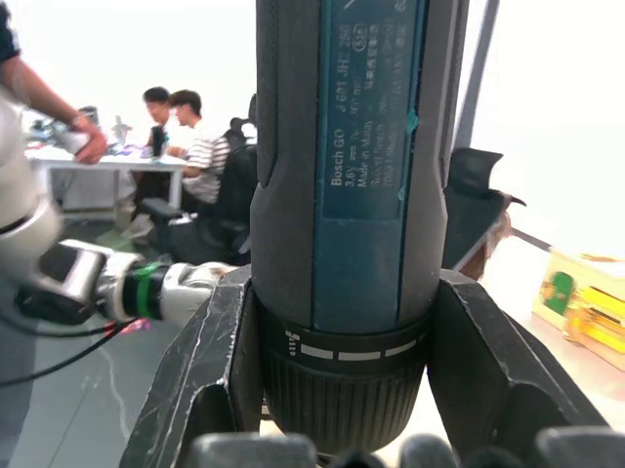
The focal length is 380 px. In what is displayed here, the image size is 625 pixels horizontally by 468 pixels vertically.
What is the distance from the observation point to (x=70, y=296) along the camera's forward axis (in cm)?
32.5

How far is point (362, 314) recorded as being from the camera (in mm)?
68

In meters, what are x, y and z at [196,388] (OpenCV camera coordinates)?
(-0.018, 0.024, 0.057)

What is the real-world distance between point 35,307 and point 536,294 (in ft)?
2.560

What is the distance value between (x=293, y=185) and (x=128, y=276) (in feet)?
1.123

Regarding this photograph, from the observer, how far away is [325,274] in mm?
66

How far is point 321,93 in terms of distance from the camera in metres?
0.060

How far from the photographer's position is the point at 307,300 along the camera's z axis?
0.069 metres

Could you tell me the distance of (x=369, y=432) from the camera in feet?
0.267

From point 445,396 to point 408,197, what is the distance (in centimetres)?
4.1

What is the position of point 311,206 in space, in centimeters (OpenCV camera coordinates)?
(-0.1, -0.4, 6.4)

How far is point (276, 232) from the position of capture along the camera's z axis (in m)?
0.068

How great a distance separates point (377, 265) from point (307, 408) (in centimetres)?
3.5

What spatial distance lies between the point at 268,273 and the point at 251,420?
25 millimetres

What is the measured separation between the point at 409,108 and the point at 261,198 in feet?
0.097

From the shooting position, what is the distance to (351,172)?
2.43 inches

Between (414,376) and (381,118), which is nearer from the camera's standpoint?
(381,118)

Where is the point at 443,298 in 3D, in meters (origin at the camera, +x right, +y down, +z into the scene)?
(0.025, 0.014, 0.077)

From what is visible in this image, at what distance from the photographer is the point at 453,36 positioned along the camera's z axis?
0.061 m

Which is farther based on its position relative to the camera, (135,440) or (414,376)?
(414,376)
